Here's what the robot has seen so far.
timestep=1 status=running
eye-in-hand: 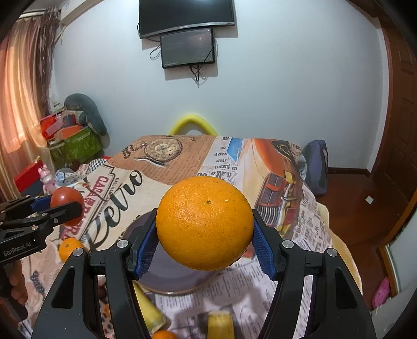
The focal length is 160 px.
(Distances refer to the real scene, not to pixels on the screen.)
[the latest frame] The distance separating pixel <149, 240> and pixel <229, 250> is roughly 4.5 centimetres.
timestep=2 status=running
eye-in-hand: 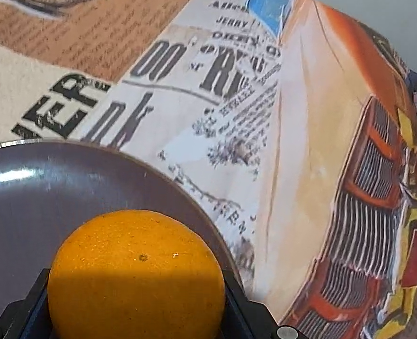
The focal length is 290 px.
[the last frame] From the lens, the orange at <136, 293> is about 7.6 centimetres away.
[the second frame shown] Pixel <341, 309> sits 13.3 centimetres from the camera.
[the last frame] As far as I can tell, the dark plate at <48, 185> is 13.3 centimetres from the camera.
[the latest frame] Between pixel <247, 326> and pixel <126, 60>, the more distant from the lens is pixel <126, 60>.
